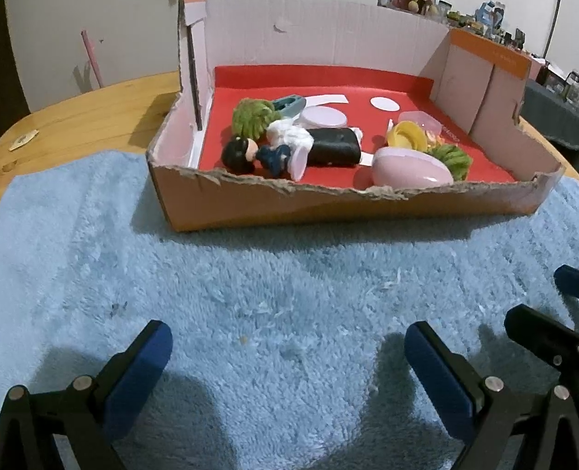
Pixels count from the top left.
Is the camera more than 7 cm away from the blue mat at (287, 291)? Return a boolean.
True
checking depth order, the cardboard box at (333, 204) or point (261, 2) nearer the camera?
The cardboard box at (333, 204).
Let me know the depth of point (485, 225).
16.3 cm.
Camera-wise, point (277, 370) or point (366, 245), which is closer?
Point (277, 370).
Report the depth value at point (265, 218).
13.3 cm.
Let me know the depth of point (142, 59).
92.6 cm.
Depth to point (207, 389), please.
9.6 cm.
